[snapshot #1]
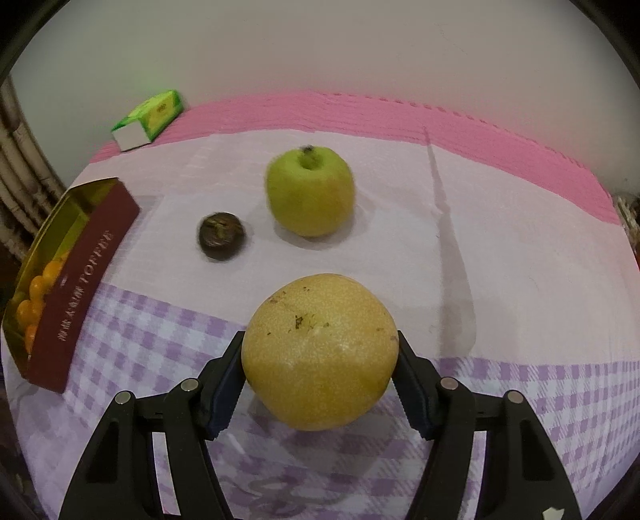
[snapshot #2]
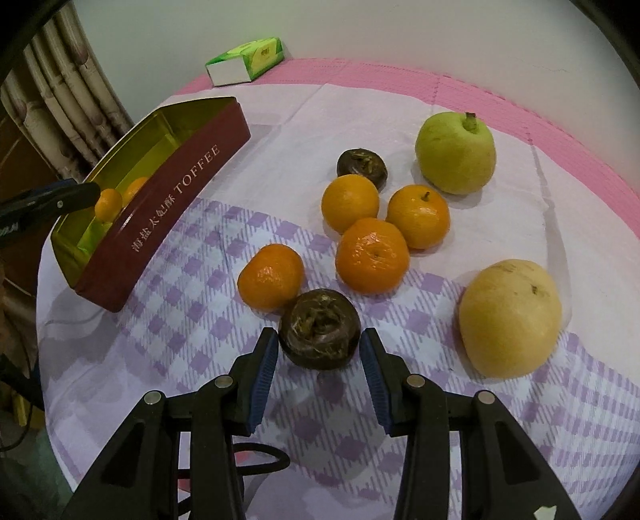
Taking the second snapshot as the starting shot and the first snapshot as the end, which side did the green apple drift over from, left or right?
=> Right.
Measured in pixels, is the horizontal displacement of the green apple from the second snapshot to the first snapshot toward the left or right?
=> Left.
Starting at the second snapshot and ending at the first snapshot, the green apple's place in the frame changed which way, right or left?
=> Left.
